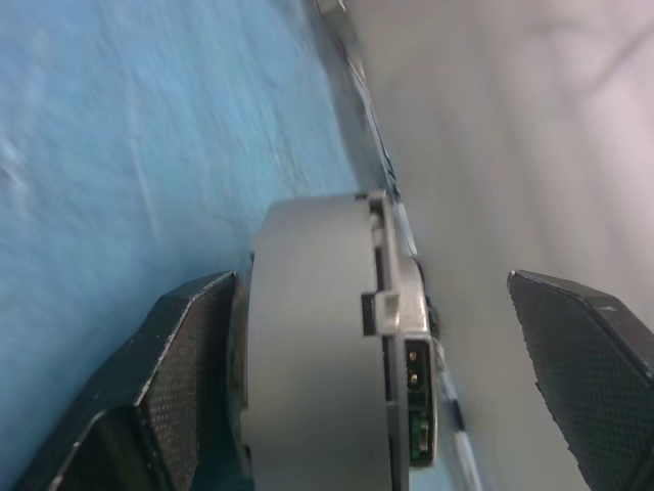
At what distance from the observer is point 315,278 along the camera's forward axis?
8.0 centimetres

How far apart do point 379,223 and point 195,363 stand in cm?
5.0

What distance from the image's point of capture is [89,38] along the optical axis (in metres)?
0.113

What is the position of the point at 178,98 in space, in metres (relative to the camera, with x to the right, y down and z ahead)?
(-0.057, -0.055, 0.148)

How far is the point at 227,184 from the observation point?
0.159 m

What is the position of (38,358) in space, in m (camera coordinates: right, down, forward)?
(-0.051, 0.019, 0.069)

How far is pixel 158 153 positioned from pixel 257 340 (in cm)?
7.9

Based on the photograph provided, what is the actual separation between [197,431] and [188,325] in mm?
20

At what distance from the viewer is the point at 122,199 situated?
0.103 metres

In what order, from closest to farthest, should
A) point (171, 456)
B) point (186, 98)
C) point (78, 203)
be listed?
point (171, 456)
point (78, 203)
point (186, 98)

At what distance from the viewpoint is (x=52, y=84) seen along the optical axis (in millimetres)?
95

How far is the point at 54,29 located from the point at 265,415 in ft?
0.356

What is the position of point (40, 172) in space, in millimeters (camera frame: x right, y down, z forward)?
(-61, -16, 83)

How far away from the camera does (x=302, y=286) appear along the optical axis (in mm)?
79

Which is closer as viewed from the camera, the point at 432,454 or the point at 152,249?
the point at 432,454

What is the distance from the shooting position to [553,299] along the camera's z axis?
0.083m

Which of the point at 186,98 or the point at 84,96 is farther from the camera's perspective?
the point at 186,98

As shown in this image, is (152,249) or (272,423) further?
(152,249)

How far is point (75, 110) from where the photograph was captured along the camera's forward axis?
0.099 m

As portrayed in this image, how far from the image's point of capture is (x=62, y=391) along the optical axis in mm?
72

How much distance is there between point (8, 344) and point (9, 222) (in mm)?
23

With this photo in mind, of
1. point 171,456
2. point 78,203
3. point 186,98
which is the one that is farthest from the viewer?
point 186,98
